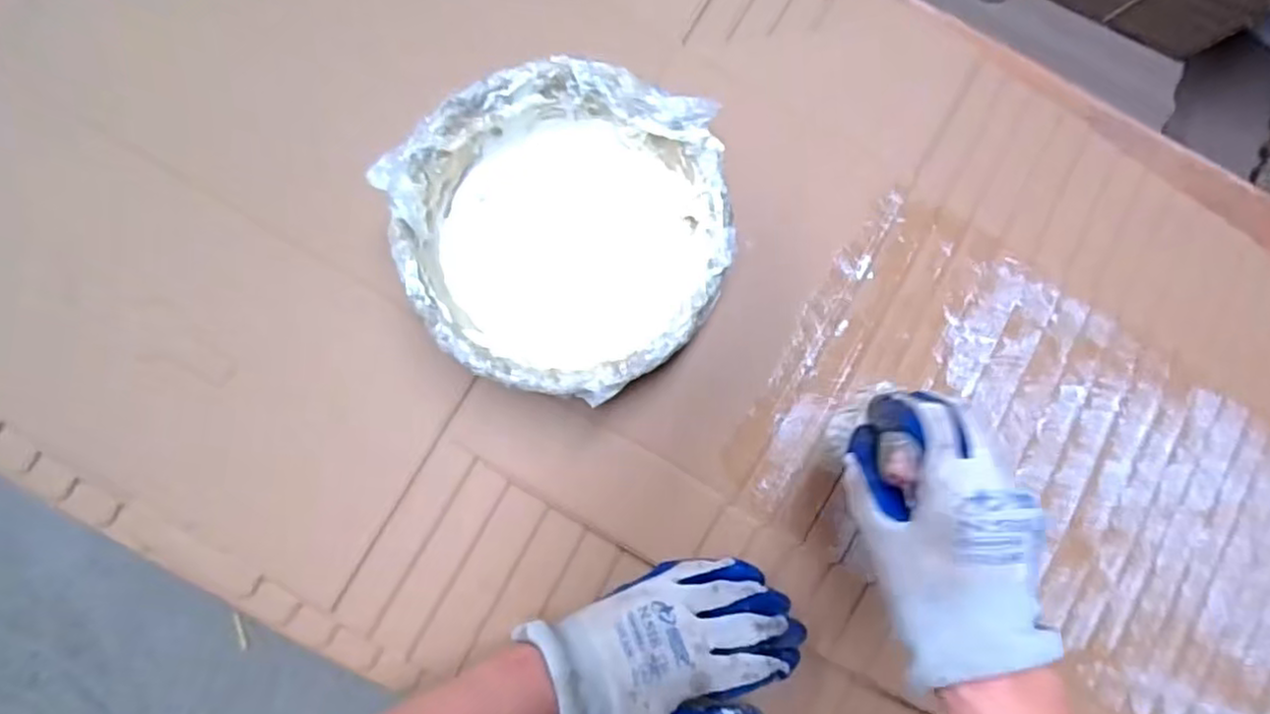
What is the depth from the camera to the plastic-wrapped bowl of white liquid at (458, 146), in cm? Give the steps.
Edge pixels: (388, 229), (735, 229)
Physical span across the view ~ 21.6 cm
Span in the image = 735 - 388 = 347 px
Focal length ~ 700 px
Distance from the camera = focal length * physical span / span in the image = 700 * 21.6 / 347 = 43.6 cm
